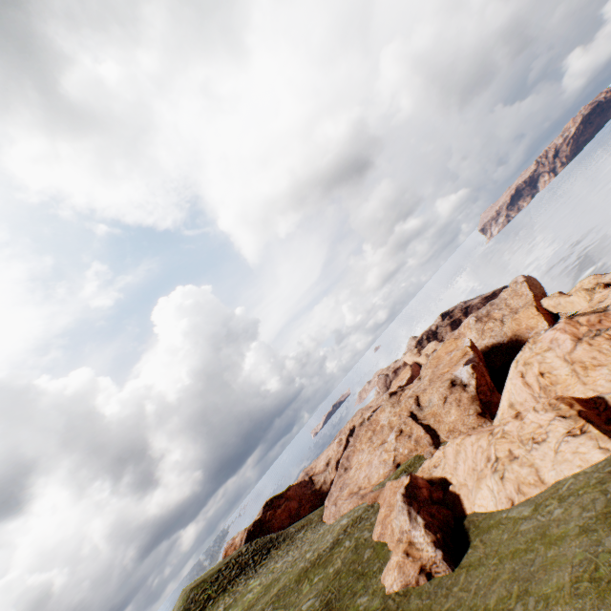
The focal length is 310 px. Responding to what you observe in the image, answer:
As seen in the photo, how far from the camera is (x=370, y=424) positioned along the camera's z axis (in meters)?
68.3

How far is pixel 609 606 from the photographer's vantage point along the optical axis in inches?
327

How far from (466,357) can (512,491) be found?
110 ft

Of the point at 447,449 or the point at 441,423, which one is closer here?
the point at 447,449

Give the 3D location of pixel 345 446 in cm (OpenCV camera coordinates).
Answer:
(1032, 3667, 7956)

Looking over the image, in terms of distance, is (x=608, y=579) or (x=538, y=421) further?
(x=538, y=421)

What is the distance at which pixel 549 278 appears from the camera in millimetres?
75062

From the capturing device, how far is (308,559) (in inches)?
1224

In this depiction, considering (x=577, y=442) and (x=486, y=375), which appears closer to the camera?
(x=577, y=442)

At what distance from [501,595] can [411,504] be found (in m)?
11.0

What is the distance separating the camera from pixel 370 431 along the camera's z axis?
64.9 meters

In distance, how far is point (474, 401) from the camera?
3741 cm

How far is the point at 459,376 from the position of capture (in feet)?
140

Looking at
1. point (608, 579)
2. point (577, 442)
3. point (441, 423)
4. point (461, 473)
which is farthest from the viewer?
point (441, 423)

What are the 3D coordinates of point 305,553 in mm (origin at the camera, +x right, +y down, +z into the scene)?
(55, 28738, 35438)

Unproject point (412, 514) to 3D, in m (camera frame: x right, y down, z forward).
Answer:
(7.66, 14.88, 21.80)

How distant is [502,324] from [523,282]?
385 inches

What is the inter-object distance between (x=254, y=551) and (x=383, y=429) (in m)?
30.1

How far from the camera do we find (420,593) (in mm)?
16547

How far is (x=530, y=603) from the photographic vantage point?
1064 centimetres

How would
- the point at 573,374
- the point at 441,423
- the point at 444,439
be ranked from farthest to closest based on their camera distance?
the point at 441,423 → the point at 444,439 → the point at 573,374

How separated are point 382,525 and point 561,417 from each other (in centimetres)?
1699

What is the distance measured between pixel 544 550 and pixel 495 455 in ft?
30.8
